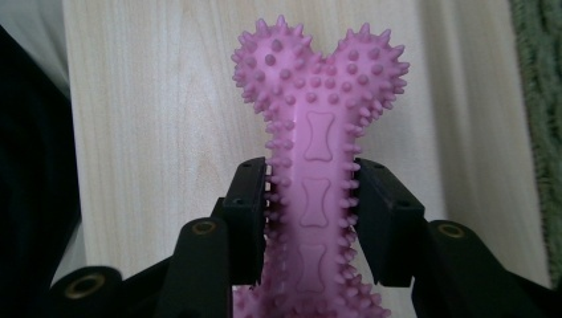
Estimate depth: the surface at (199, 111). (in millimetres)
152 mm.
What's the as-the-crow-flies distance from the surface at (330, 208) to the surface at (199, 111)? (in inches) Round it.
4 in.
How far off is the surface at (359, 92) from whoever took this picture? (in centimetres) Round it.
8 cm.
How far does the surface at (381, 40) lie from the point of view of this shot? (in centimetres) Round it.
8 cm.
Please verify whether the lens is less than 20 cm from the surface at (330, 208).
Yes.
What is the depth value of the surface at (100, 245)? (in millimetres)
150 mm.
